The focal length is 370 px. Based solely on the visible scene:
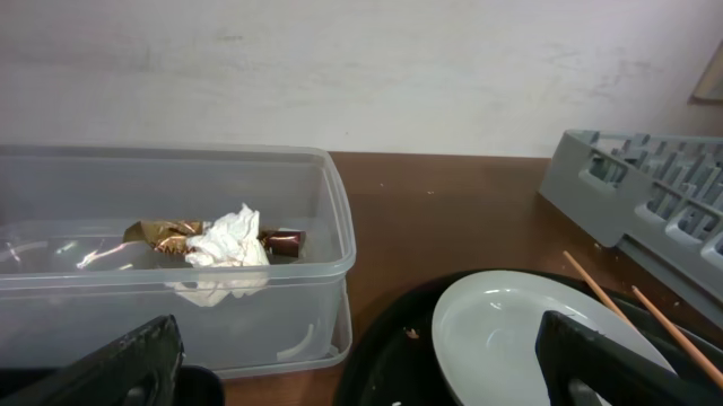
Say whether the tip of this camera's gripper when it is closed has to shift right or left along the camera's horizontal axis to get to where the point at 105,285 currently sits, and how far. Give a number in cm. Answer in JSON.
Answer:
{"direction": "left", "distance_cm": 13.1}

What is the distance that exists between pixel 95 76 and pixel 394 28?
43.6cm

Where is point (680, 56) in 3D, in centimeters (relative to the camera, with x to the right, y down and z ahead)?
(59.4, -27.5, 67.8)

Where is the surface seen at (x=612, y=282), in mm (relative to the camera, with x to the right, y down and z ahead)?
(281, 88, 408)

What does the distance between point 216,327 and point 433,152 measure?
0.53 meters

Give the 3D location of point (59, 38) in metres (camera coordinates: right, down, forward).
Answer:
(-0.402, -0.219, 0.482)

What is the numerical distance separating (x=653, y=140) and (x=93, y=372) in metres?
0.74

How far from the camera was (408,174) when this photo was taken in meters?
0.59

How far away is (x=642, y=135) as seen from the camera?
583 millimetres

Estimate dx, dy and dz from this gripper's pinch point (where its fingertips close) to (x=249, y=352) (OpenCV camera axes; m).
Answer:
(-0.074, 0.065, 0.146)

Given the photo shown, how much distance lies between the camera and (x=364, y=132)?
63.2 centimetres

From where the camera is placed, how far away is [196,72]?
53.4 cm

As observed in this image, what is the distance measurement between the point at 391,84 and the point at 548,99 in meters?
0.30

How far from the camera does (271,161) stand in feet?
1.18

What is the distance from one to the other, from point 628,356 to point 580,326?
0.53 inches

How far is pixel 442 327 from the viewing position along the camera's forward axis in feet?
0.98

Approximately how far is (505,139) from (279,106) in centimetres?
42.0

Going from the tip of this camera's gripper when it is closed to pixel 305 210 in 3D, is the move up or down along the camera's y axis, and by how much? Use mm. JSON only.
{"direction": "up", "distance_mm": 27}

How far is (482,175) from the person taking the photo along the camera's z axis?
0.62 m

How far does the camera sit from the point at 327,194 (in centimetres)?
31.0

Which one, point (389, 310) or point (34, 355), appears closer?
point (34, 355)

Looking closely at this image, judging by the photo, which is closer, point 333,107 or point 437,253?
point 437,253

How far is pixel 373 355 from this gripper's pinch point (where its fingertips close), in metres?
0.20

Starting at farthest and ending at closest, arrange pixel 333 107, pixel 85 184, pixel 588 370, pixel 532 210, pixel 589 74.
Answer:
1. pixel 589 74
2. pixel 333 107
3. pixel 532 210
4. pixel 85 184
5. pixel 588 370

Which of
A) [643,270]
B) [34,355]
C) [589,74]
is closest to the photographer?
[34,355]

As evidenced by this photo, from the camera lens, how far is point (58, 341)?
205mm

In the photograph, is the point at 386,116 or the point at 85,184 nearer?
the point at 85,184
